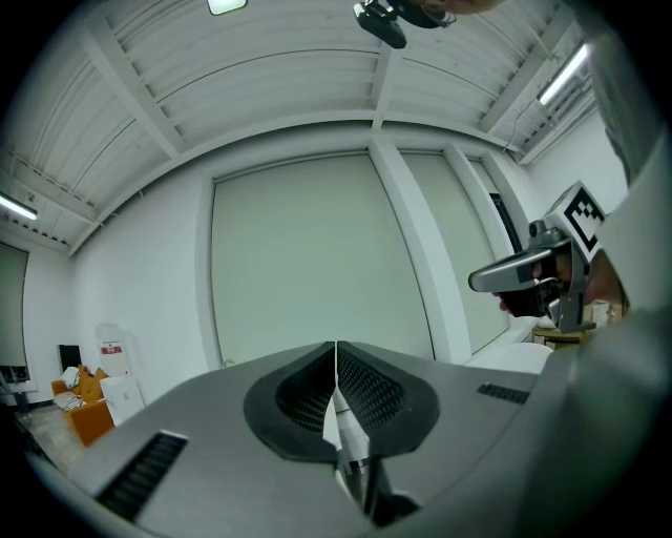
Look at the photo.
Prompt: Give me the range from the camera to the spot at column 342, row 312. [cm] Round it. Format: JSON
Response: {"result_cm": 105}

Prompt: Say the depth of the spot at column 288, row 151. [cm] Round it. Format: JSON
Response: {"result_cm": 123}

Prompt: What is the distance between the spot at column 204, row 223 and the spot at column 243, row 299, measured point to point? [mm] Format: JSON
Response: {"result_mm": 721}

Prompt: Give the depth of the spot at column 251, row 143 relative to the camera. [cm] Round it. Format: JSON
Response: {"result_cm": 114}

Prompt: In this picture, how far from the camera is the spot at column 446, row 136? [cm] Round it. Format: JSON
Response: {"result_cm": 139}

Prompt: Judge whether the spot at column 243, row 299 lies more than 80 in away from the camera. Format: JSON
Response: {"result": false}

